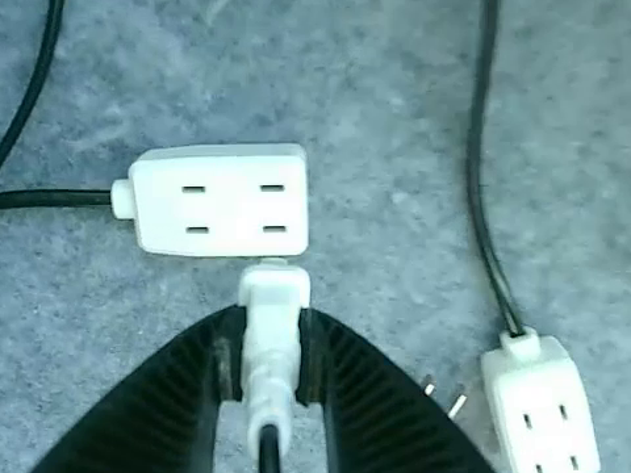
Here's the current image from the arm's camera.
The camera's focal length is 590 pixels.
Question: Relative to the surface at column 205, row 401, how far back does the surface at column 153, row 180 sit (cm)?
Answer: 6.4 centimeters

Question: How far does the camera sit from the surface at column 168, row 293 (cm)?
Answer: 20.0 centimeters

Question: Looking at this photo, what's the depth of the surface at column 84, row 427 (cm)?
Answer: 9.1 centimeters

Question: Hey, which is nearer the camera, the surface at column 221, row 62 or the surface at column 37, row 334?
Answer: The surface at column 221, row 62

